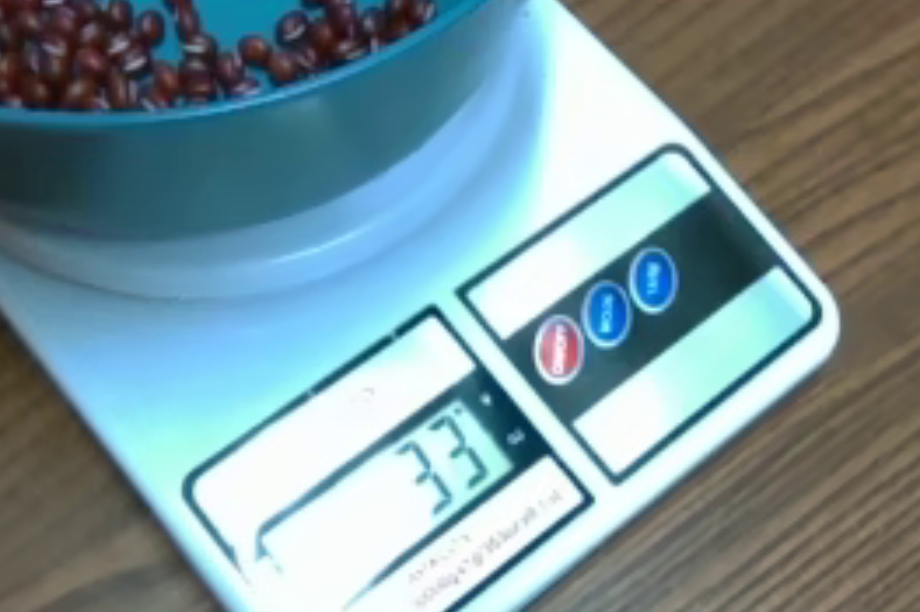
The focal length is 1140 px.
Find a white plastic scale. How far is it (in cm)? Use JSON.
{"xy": [397, 382], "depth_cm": 24.3}
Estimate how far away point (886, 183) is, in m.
0.295
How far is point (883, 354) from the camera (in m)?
0.277
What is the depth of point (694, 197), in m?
0.265
